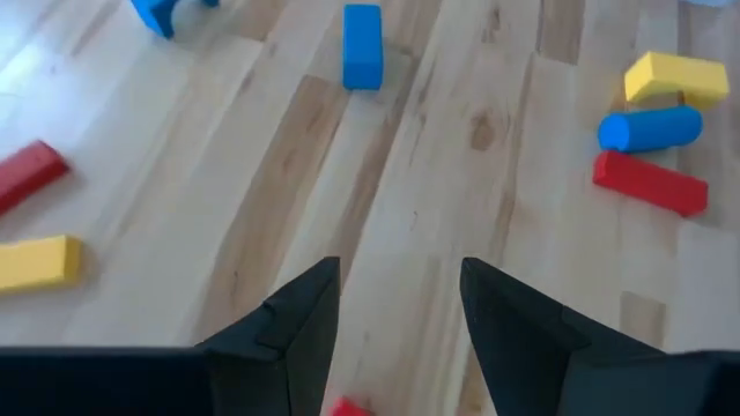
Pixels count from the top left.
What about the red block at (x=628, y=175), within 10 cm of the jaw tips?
no
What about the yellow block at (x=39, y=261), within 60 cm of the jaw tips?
yes
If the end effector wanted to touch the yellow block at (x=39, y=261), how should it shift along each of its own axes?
21.7 cm left, 5.2 cm down, 10.8 cm forward
